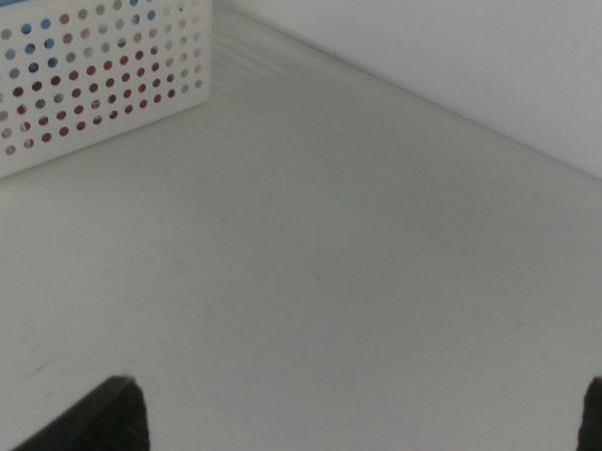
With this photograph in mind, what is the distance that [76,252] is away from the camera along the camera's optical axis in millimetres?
541

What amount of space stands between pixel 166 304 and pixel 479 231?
247 mm

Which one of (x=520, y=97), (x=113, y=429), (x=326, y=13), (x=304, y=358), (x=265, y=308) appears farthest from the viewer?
(x=326, y=13)

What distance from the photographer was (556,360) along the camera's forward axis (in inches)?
18.41

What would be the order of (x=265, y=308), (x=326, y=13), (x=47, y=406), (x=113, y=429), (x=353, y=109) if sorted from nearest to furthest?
(x=113, y=429), (x=47, y=406), (x=265, y=308), (x=353, y=109), (x=326, y=13)

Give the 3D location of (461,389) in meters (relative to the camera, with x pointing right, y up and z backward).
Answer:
(0.100, -0.102, -0.448)

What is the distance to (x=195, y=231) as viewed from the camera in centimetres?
56.0

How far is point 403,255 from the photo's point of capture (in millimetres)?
544

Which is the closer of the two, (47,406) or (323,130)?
(47,406)

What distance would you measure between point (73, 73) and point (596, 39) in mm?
424

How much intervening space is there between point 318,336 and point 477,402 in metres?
0.110

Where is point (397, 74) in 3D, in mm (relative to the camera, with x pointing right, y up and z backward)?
(100, 157, -752)

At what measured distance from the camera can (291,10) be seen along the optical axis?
824mm

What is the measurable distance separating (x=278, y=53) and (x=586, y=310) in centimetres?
44.8

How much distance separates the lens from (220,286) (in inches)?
20.26

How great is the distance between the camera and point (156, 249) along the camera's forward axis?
54.5cm

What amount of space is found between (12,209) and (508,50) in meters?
0.440

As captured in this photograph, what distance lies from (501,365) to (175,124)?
374mm

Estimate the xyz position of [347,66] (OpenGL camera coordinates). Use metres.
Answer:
(0.050, 0.171, -0.782)

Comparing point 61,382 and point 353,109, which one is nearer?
point 61,382

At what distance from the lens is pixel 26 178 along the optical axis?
0.609 meters

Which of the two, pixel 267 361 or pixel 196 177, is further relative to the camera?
pixel 196 177

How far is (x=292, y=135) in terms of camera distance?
26.40 inches
